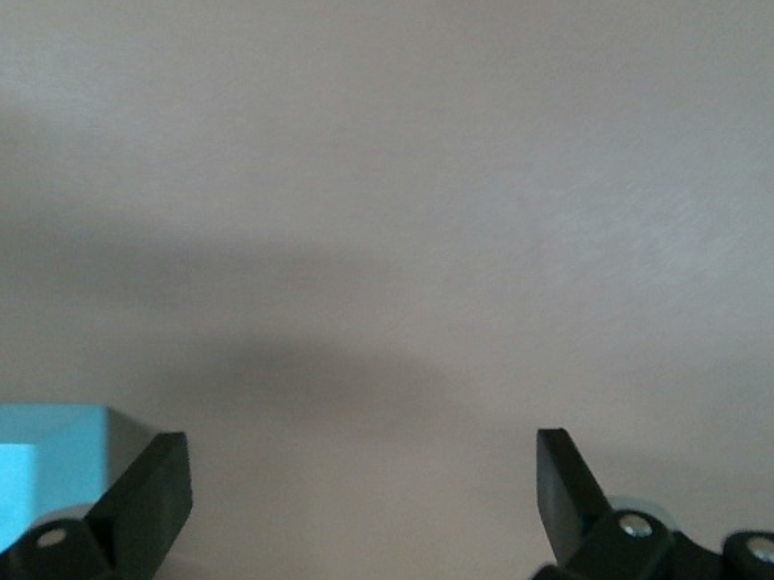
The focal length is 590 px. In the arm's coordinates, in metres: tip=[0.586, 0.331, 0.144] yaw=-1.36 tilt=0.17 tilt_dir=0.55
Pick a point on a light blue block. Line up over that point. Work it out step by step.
Light blue block: pixel (5, 466)
Going straight down, the gripper lands at: (395, 348)
Error right in the picture ≈ -0.162 m
Error up in the picture ≈ -0.037 m
Picture right, in the arm's axes = (cos(yaw), sin(yaw)) = (cos(-1.36), sin(-1.36)) = (0.209, -0.978)
Picture up, in the arm's axes = (-sin(yaw), cos(yaw)) = (0.978, 0.209)
Move = error right × picture right + error up × picture up = -0.162 × (0.209, -0.978) + (-0.037) × (0.978, 0.209) = (-0.070, 0.151) m
New position = tip + move = (0.586, 0.331) + (-0.070, 0.151) = (0.516, 0.482) m
Distance to move = √((-0.070)² + 0.151²) = 0.166 m
Already lined up (within 0.02 m)? 0.166 ≥ 0.02, so no
